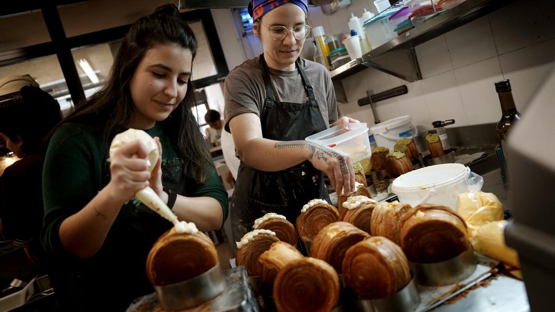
far object the white plastic bucket at (433, 185) vs the eyeglasses ... the eyeglasses
range to the plastic storage box at (346, 140) ... 1.27 m
range to the spot at (90, 125) ... 1.06 m
more remote of the spot at (278, 204) and the dark glass bottle at (506, 113) ... the spot at (278, 204)
distance from the dark glass bottle at (506, 113) to the white plastic bucket at (433, 185) ... 0.34 m
real distance the croissant roll pastry at (375, 268) to the plastic storage box at (346, 140) ... 0.59 m
estimated 3D distance, the spot at (184, 138) to the eyeglasses at (284, 30) ... 0.50 m
dist the spot at (90, 125) to the spot at (278, 204) ... 0.67 m
